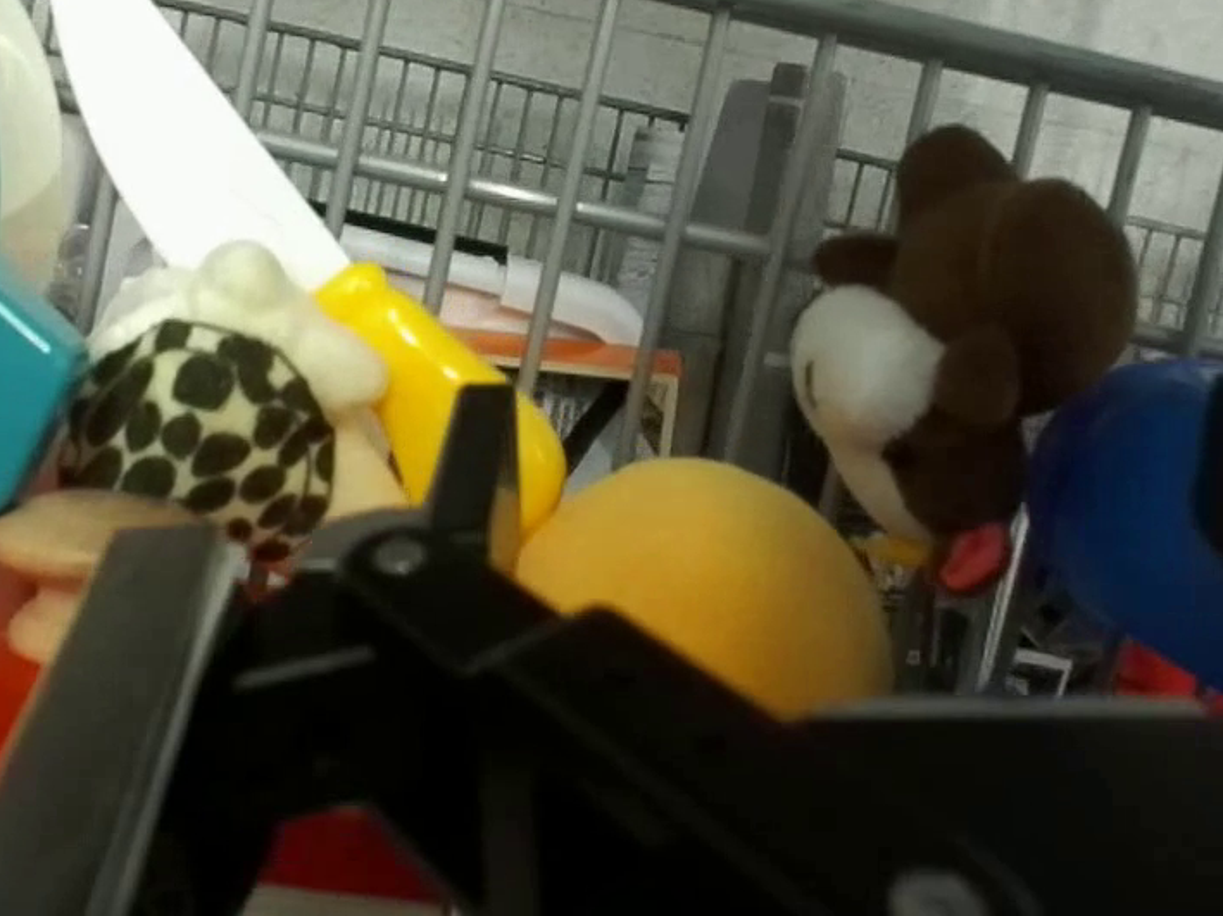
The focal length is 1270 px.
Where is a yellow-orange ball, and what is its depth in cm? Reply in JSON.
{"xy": [685, 542], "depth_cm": 19.7}
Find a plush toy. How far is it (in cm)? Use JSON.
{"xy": [968, 323], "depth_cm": 20.1}
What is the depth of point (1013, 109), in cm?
97.3
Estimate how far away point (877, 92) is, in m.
0.966
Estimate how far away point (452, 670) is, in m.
0.097
